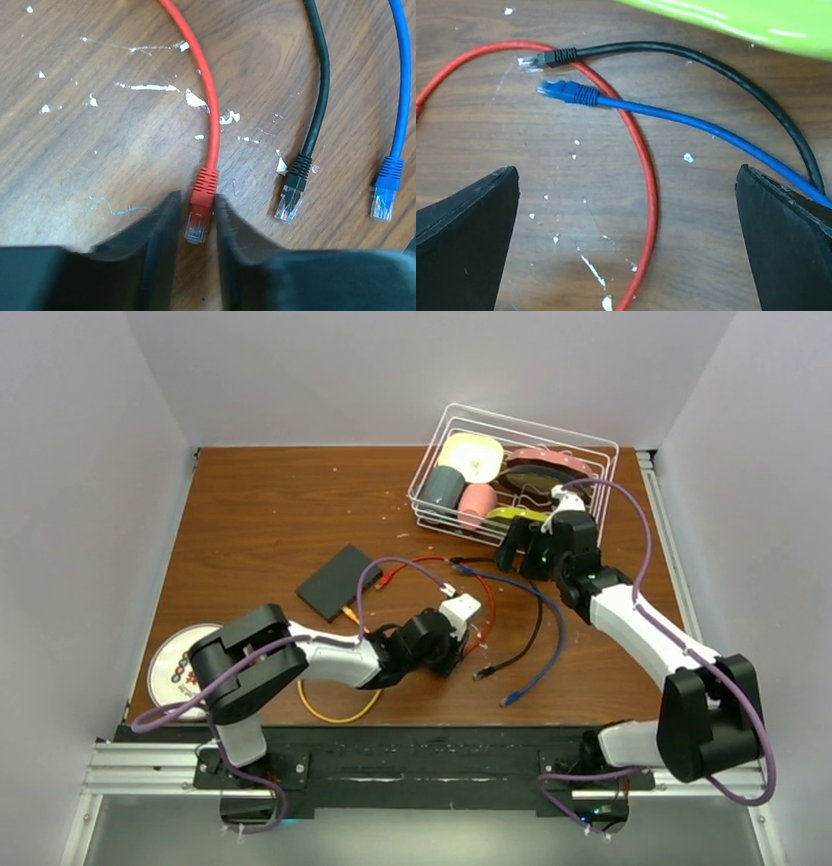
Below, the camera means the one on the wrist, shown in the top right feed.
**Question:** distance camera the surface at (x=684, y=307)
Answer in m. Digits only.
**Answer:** 0.269

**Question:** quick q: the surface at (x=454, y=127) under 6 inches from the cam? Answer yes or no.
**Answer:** no

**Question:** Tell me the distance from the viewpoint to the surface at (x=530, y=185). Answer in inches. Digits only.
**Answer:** 12.2

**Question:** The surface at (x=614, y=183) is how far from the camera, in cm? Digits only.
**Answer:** 28.4

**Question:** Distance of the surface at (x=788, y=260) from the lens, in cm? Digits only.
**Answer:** 10.2

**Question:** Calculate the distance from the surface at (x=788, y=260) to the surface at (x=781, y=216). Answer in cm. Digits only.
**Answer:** 1.1

